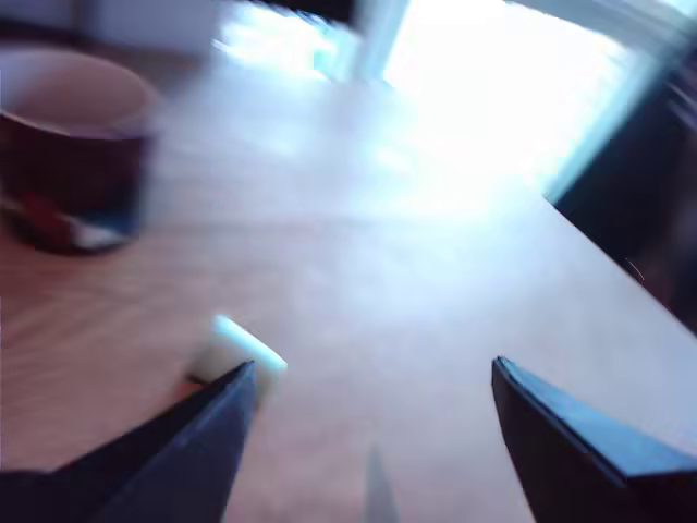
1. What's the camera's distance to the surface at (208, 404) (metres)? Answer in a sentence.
It's about 0.105 m away.
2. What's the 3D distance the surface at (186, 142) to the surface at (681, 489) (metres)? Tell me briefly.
Estimated: 0.385 m.
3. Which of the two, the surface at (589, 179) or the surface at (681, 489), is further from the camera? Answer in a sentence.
The surface at (589, 179) lies farther out.
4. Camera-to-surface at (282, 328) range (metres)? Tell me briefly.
Around 0.280 m.
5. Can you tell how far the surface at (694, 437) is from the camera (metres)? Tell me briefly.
0.339 m, roughly.
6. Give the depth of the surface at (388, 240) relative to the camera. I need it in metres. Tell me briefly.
Depth: 0.386 m.
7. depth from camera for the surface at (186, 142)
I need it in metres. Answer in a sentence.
I'd say 0.387 m.
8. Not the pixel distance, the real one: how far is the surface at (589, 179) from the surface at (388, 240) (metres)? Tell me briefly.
Roughly 0.894 m in a straight line.
